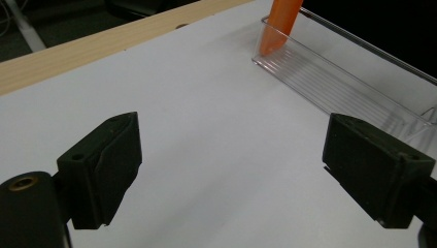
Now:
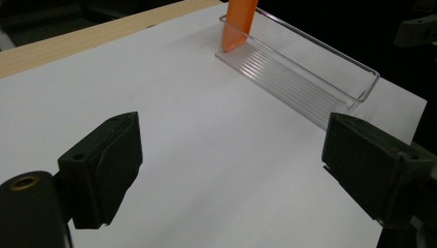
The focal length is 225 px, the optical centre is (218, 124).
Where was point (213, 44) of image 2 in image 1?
[250, 47]
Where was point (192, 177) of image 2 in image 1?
[234, 205]
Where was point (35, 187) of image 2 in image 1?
on the gripper
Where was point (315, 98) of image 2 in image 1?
[365, 111]
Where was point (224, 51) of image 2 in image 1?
[261, 55]
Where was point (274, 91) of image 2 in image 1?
[319, 102]
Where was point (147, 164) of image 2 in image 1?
[185, 188]
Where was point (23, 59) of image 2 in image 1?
[51, 62]
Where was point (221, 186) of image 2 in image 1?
[266, 217]
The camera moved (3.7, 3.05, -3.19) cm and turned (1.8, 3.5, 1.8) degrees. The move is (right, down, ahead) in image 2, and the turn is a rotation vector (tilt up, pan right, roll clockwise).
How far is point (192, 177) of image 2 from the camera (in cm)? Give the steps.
In image 1: (234, 205)
Lens distortion: small
With the camera's turn undone = (234, 205) rotated by (-1.8, -3.5, -1.8) degrees = (223, 213)
Parallax in y = 213 - 177 = 36 px
Pixels from centre = 213 - 124 = 89 px
Depth = (focal length * move down - pixels from centre * move ahead) / parallax = (225 * 3.05 - 89 * (-3.19)) / 36 = (686.25 - (-283.91)) / 36 = 970.16 / 36 = 26.9 cm
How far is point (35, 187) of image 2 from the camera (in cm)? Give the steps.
In image 1: it moves with the camera, so can't triangulate
Depth by eye: about 6.0 cm
